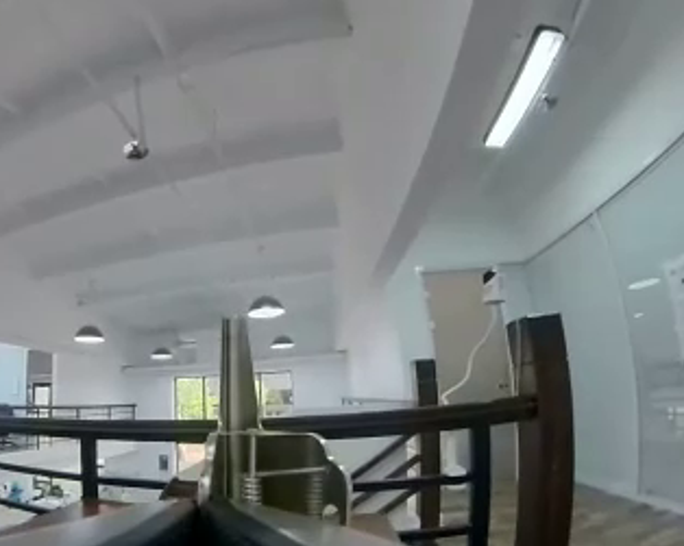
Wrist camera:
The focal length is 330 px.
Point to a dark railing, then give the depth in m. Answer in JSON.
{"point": [384, 418], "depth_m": 1.01}
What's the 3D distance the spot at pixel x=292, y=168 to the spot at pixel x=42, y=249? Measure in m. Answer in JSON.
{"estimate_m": 4.08}
